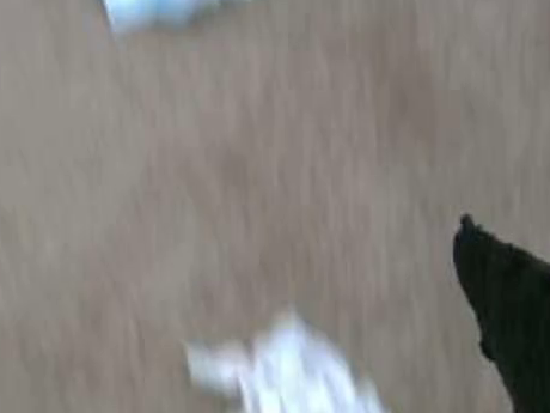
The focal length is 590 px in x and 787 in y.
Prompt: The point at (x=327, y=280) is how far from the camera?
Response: About 31.2 centimeters.

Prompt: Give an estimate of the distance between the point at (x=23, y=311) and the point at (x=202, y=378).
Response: Best guess: 9.2 centimeters.

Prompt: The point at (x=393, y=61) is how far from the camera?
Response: About 42.3 centimeters.

